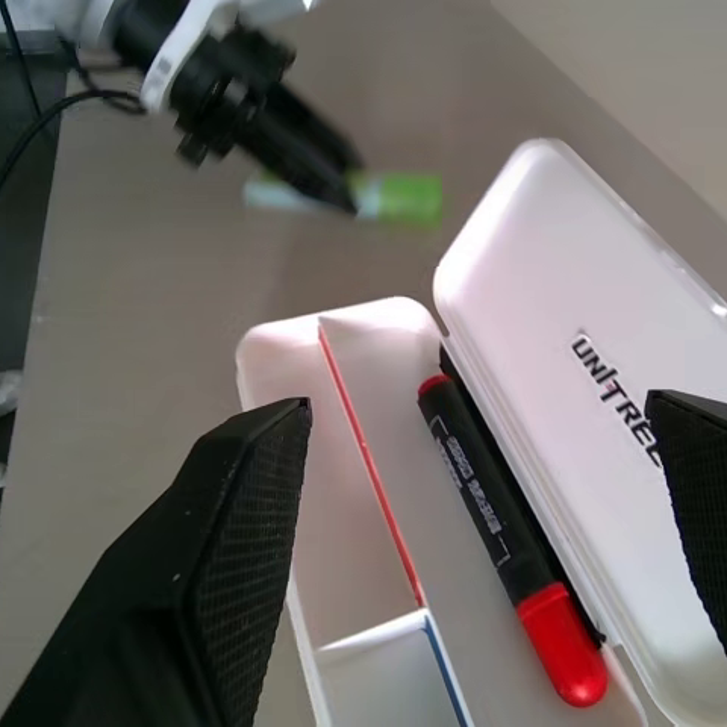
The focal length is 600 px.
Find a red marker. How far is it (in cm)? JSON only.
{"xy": [568, 652], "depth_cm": 18.6}
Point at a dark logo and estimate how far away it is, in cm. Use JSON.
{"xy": [605, 377], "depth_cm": 20.7}
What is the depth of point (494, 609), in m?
0.203
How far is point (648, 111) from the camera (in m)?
0.459
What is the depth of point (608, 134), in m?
0.434
